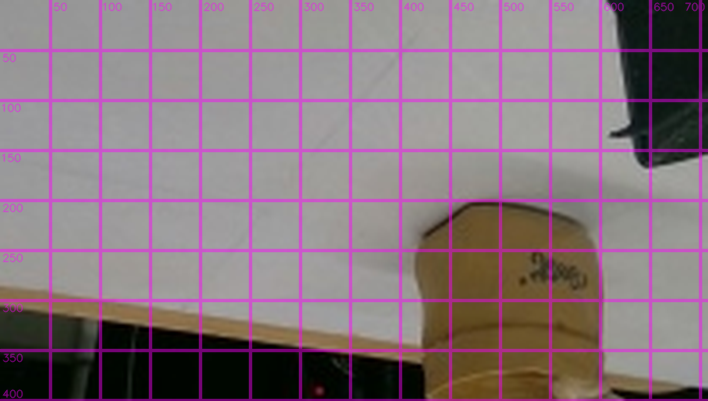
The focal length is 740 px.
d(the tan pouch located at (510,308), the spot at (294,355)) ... 188.1 centimeters
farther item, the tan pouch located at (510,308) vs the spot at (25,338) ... the spot at (25,338)
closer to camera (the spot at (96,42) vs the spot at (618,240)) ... the spot at (96,42)
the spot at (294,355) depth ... 212.8 centimeters
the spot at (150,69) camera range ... 24.2 centimeters
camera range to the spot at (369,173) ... 30.7 centimeters
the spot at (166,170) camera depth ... 30.3 centimeters
